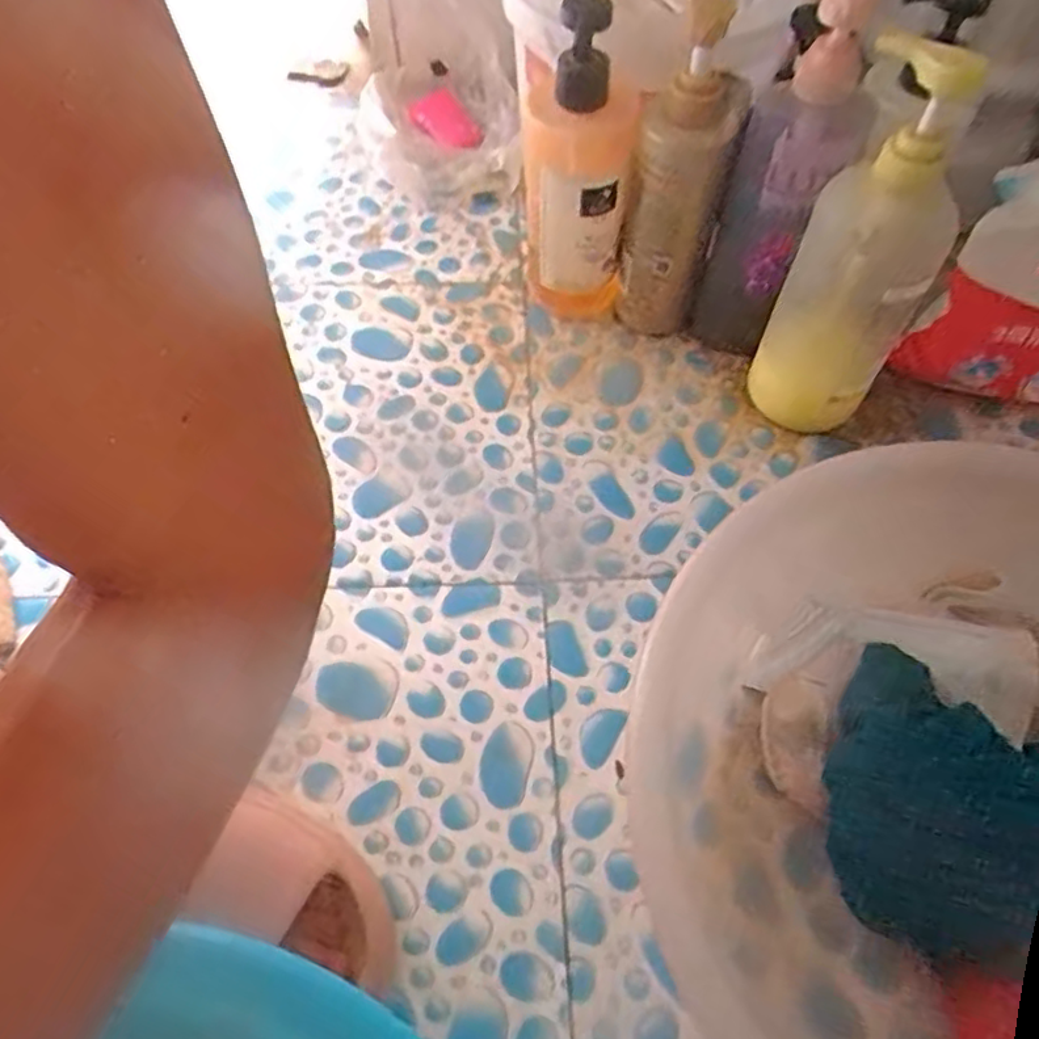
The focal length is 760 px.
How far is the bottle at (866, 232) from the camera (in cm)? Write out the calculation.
Opposite edges: (955, 45), (804, 434)
Physical span ≈ 27.5 cm
Span in pixels = √((955 - 804)² + (434 - 45)²) = 417 px
Depth = focal length · physical span / span in pixels = 760 · 27.5 / 417 = 50.1 cm
